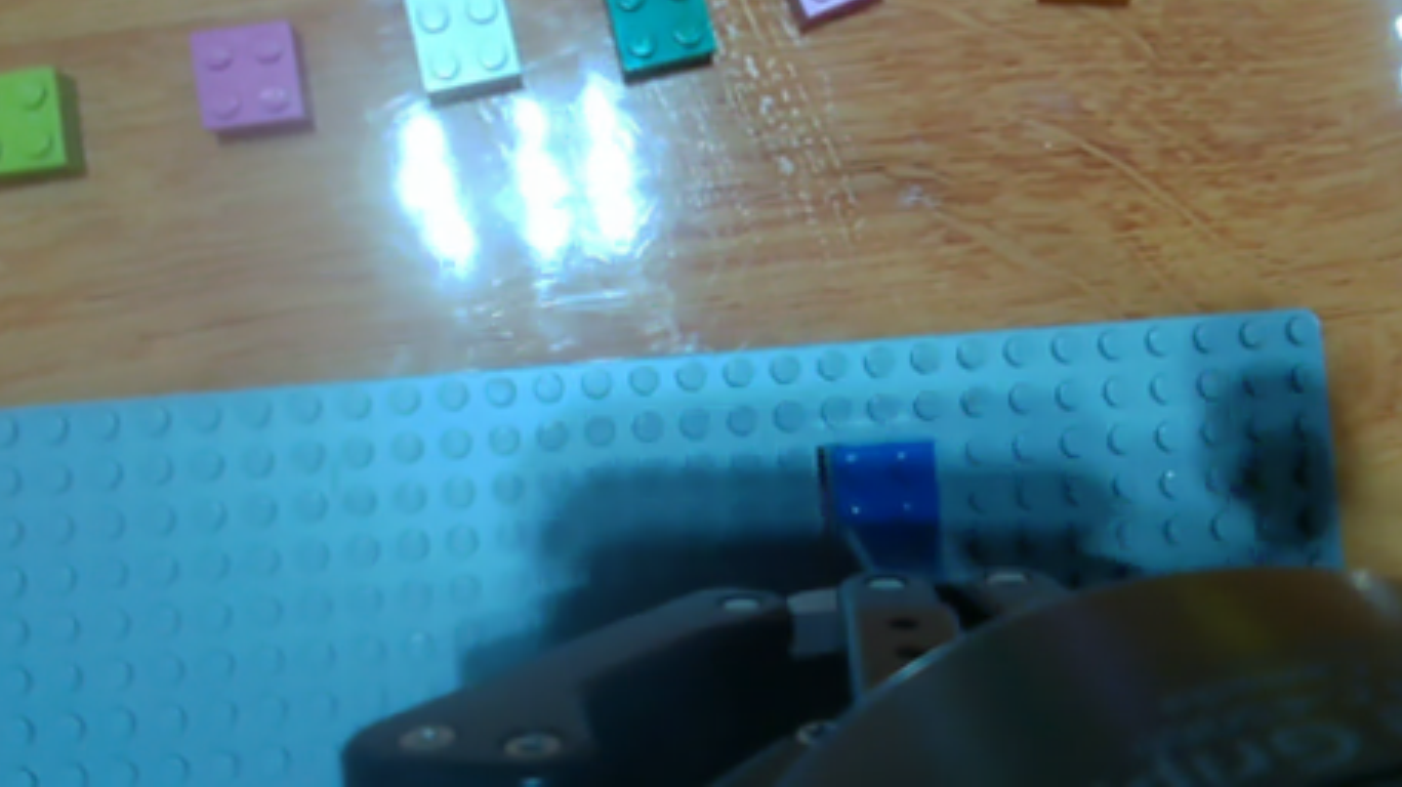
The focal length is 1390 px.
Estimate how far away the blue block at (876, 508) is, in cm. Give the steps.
True size ≈ 1.8 cm
Endpoints: (825, 508), (939, 508)
Size in the image = 939 - 825 = 114 px
Depth = focal length · true size / size in the image = 1390 · 1.8 / 114 = 21.9 cm
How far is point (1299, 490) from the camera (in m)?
0.237
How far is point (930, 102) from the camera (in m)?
0.240
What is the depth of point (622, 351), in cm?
23.4
